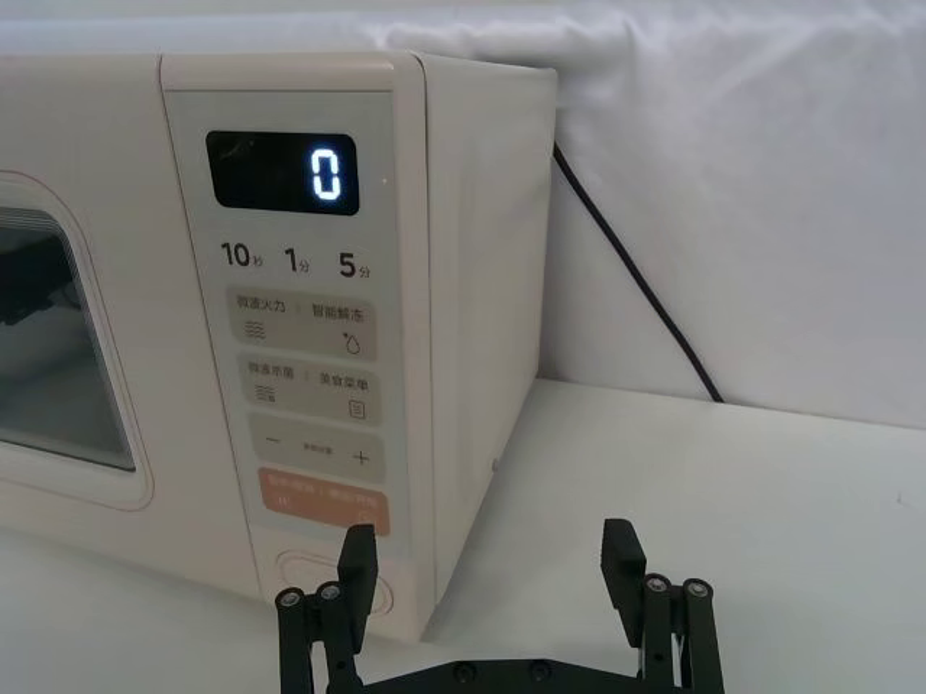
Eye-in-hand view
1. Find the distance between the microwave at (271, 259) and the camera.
Around 0.19 metres
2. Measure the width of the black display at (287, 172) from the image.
Around 0.02 metres
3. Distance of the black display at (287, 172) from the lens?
Around 0.18 metres
